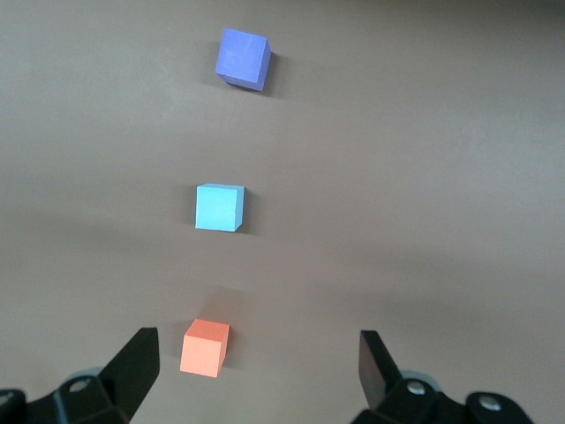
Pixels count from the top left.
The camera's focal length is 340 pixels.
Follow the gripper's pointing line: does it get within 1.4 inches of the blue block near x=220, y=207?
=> no
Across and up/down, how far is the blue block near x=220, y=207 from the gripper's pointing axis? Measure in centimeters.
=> left 7.8 centimeters, then up 3.1 centimeters
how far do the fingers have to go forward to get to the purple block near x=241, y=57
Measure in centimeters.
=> approximately 32.1 centimeters
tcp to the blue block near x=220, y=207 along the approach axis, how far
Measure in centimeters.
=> approximately 33.0 centimeters
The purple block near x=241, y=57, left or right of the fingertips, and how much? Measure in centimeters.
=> left 4.4 centimeters
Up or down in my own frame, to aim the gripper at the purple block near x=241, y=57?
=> up
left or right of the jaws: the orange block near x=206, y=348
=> left
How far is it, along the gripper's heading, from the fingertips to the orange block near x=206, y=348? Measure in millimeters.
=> approximately 351 millimeters
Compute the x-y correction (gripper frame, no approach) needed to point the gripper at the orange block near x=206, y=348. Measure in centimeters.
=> left 10.9 centimeters, then down 19.4 centimeters
